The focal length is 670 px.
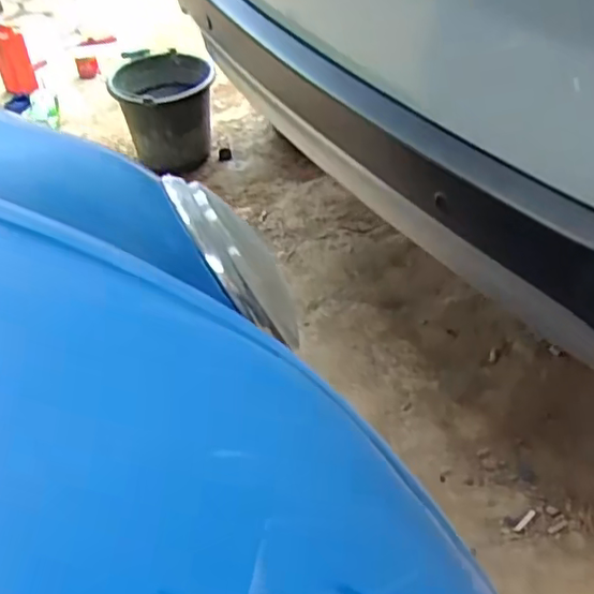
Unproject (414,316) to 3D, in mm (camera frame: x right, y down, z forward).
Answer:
(225, 38, 1289)

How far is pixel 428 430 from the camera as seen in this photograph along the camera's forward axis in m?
1.119

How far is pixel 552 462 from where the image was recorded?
106.4 centimetres

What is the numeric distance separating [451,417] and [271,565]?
35.87 inches

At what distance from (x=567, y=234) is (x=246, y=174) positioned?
1174 millimetres

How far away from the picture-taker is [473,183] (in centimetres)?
65.5

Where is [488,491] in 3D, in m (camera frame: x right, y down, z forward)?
(0.297, 0.302, 1.039)

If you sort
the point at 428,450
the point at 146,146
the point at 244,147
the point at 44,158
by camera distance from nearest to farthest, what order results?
the point at 44,158, the point at 428,450, the point at 146,146, the point at 244,147

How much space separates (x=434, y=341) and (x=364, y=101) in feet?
1.983

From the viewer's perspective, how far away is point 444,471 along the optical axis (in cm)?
106.9

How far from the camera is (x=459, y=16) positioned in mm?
500

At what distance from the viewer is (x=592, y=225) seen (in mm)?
581

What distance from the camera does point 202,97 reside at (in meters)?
1.605

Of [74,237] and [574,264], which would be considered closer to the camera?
[74,237]

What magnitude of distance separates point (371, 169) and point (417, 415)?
50.9cm

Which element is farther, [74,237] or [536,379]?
[536,379]

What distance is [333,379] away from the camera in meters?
1.188

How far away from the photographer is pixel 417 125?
28.28 inches

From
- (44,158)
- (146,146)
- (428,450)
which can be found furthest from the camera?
(146,146)

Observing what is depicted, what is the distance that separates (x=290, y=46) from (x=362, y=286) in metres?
0.603

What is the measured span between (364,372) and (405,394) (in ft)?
0.274

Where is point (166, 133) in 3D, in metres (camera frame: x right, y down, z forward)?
(-0.288, -0.361, 1.490)

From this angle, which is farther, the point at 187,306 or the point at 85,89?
the point at 85,89
